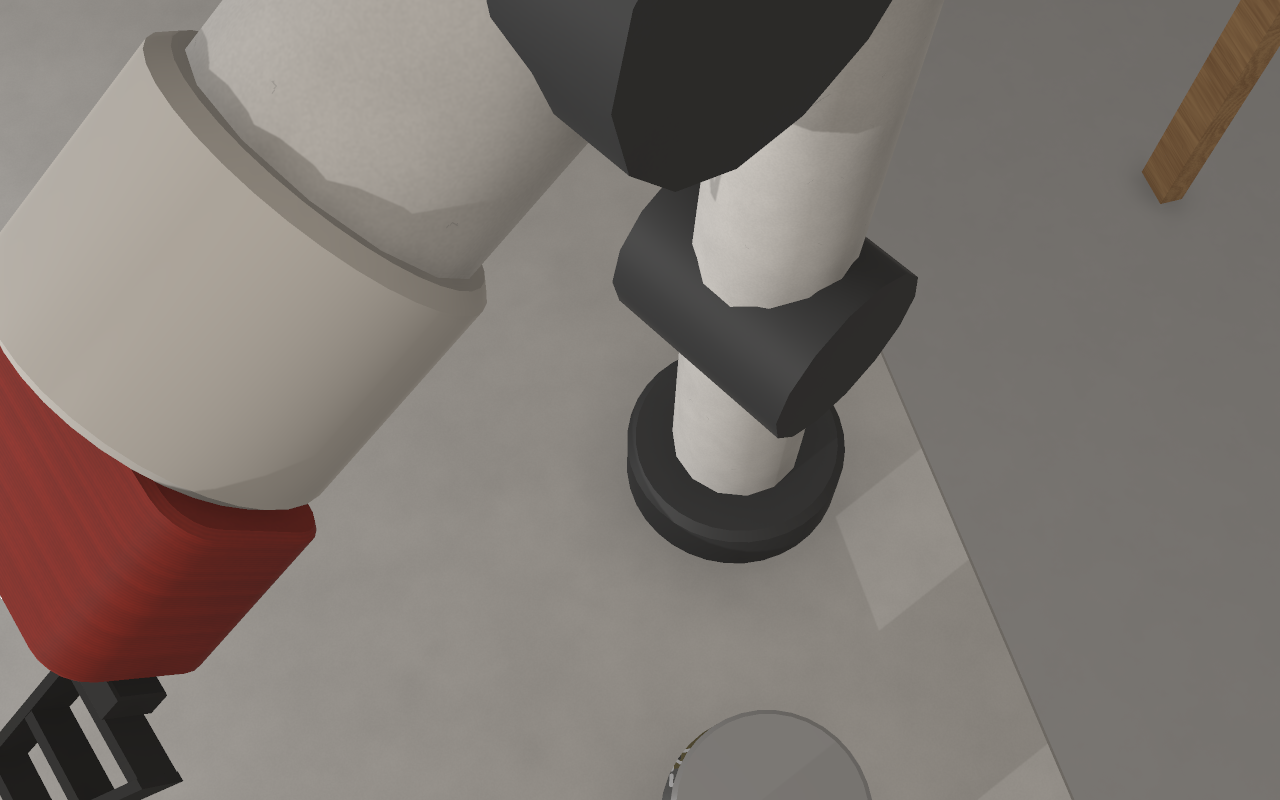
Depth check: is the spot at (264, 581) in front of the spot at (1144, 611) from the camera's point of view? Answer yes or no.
yes
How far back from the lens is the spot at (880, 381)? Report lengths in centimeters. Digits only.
65.7
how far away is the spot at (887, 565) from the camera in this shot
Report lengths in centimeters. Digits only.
61.0
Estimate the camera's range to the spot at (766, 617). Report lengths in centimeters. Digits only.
59.7
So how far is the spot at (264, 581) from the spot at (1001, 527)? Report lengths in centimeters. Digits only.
149.7
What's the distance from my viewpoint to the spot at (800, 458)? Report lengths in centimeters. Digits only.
59.7
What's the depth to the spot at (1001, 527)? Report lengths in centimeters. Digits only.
162.6
